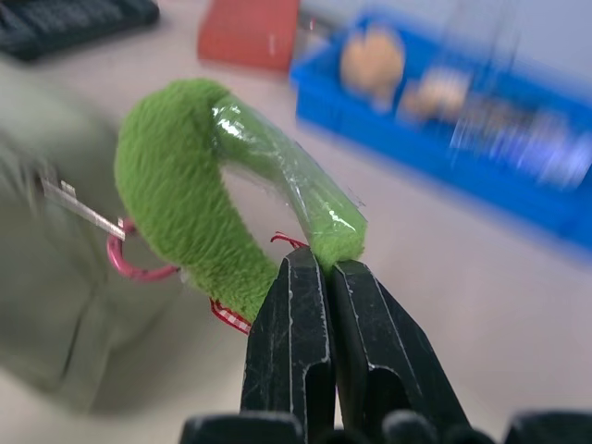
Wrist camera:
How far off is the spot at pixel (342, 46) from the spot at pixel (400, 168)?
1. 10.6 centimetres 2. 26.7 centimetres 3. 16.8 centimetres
3
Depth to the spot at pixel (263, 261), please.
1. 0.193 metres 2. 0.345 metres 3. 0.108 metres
3
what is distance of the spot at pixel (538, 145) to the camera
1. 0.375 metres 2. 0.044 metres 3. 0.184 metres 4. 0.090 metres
1
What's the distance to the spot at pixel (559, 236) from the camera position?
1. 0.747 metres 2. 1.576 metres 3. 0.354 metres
3
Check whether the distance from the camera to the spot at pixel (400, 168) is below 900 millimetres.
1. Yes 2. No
1
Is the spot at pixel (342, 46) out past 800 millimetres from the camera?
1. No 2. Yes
1
